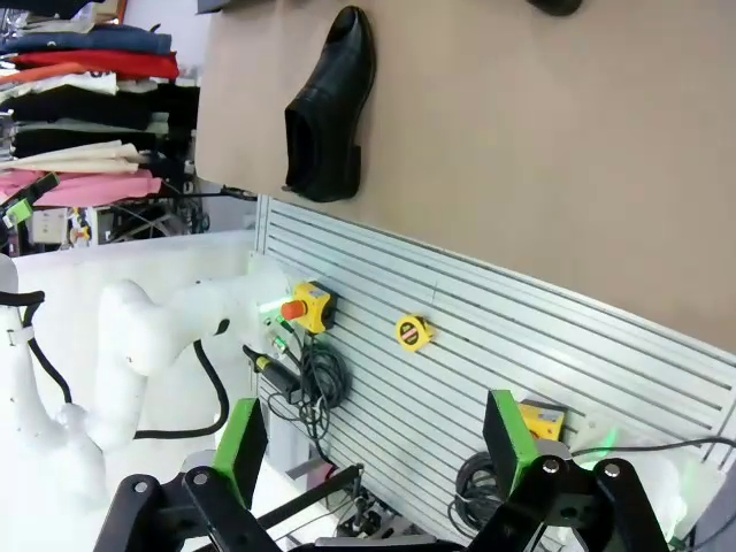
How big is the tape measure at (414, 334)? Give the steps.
Physical size: about 5.8 cm
Edges: (402, 317), (422, 345)
Size in the image = sqrt((422 - 402)^2 + (345 - 317)^2) = 34 px
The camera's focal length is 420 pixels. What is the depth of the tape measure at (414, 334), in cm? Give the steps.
Distance from the camera = focal length * physical size / size in the image = 420 * 5.8 / 34 = 71.6 cm
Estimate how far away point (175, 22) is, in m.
2.988
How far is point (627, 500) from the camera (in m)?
0.078
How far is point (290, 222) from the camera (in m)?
0.899
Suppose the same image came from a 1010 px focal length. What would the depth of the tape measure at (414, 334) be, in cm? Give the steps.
Distance from the camera = focal length * physical size / size in the image = 1010 * 5.8 / 34 = 172.3 cm
